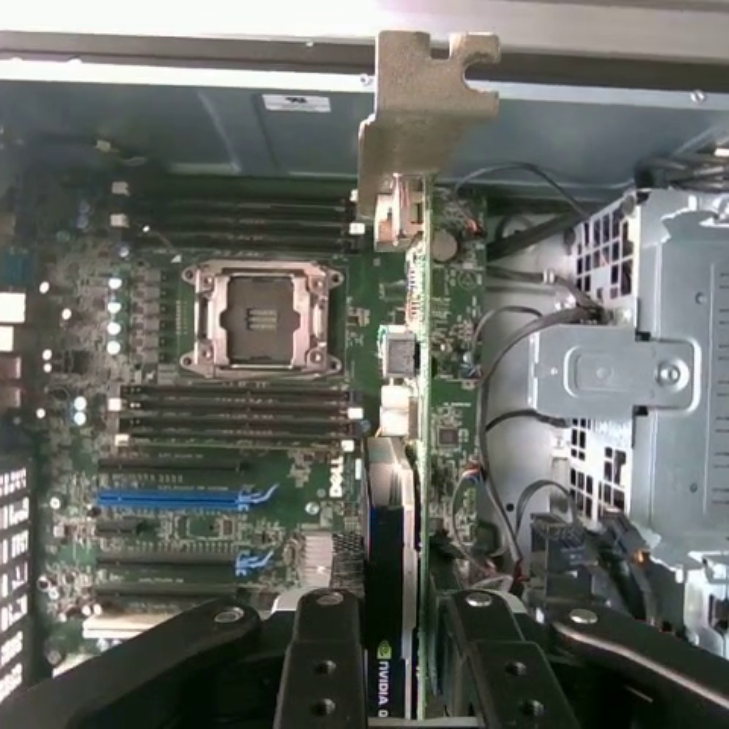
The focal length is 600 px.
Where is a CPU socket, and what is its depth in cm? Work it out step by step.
Position in the image: (261, 310)
Edges: (195, 319), (327, 321)
Span in the image = √((327 - 195)² + (321 - 319)²) = 132 px
Actual span ≈ 8.4 cm
Depth = focal length × actual span / span in the image = 600 × 8.4 / 132 = 38.2 cm
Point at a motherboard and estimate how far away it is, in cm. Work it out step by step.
Position in the image: (231, 337)
Edges: (35, 423), (473, 376)
Span in the image = √((473 - 35)² + (423 - 376)²) = 441 px
Actual span ≈ 28.2 cm
Depth = focal length × actual span / span in the image = 600 × 28.2 / 441 = 38.4 cm
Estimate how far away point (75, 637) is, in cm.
38.3
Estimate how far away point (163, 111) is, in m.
0.292
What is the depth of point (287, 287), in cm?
38.3
